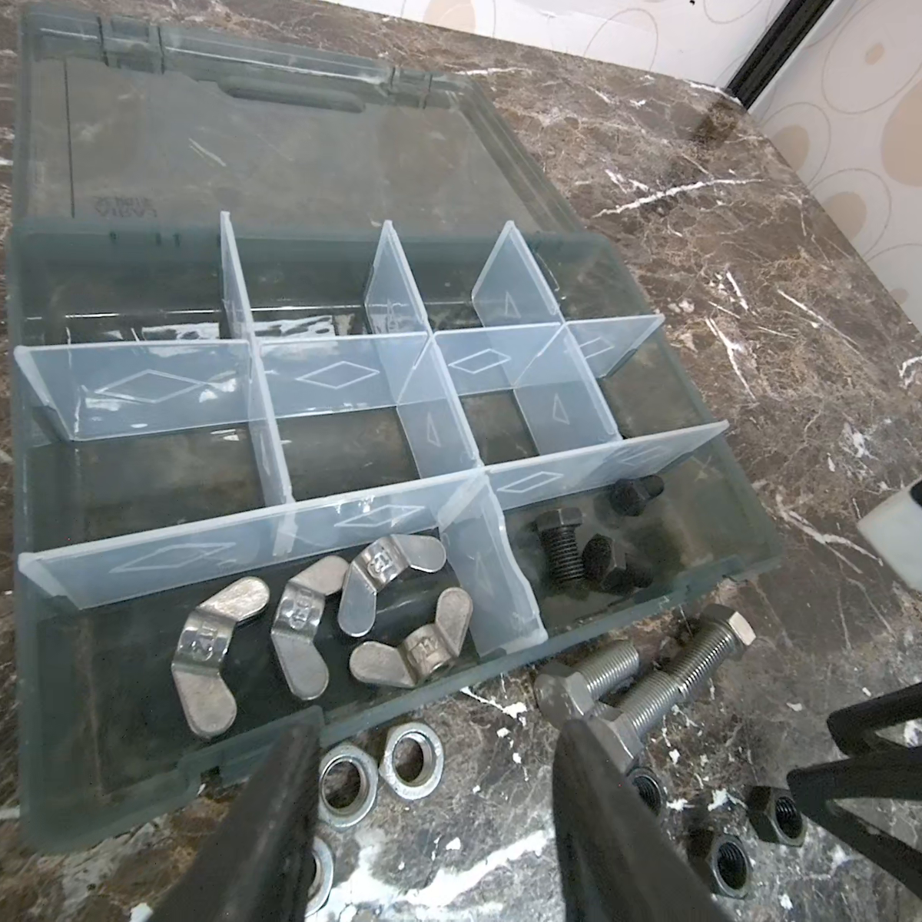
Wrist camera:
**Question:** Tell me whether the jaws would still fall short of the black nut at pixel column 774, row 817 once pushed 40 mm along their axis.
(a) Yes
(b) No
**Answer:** (a)

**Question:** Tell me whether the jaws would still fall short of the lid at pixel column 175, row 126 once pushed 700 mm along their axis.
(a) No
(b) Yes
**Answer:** (a)

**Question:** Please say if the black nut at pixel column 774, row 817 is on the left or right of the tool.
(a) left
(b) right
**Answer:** (b)

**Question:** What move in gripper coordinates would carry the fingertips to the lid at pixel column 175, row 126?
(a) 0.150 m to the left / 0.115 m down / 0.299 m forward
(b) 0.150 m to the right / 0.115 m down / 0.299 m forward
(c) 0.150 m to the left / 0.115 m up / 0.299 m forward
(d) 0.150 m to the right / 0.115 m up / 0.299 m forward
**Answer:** (c)

